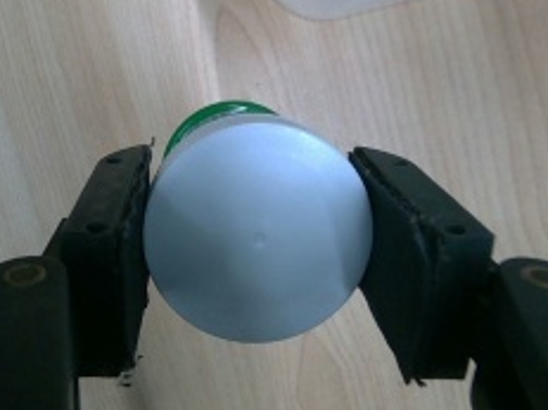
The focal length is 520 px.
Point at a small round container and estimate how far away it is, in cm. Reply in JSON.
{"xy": [257, 221], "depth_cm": 8.6}
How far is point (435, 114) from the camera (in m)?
0.223
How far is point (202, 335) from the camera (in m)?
0.230
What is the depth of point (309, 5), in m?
0.214
